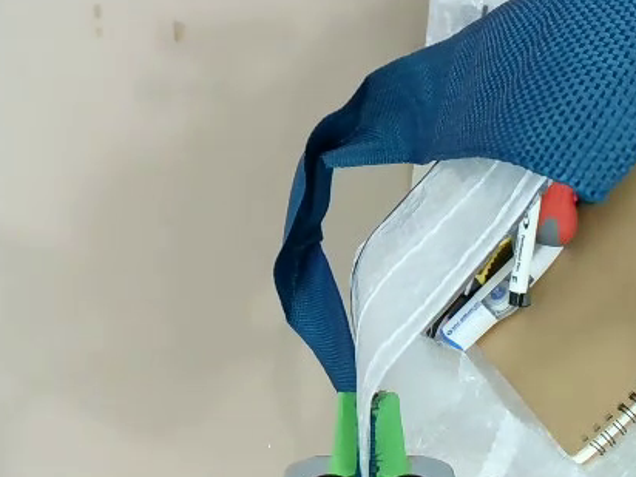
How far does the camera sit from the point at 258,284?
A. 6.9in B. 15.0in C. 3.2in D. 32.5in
B.
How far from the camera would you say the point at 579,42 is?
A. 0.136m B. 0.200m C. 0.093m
C.
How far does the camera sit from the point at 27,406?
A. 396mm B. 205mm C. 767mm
A.
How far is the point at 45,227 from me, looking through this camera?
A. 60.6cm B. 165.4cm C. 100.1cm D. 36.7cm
D.
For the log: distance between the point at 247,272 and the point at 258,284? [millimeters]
11mm
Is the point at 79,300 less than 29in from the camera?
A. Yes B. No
A.
